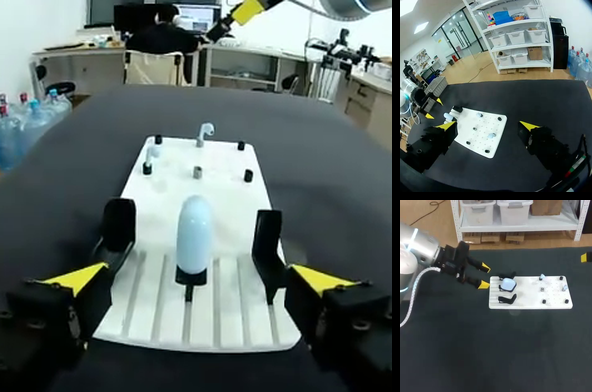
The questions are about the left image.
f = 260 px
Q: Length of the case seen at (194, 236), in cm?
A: 5.4 cm
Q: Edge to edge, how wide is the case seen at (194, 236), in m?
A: 0.023 m
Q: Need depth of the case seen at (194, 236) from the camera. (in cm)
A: 16.8 cm
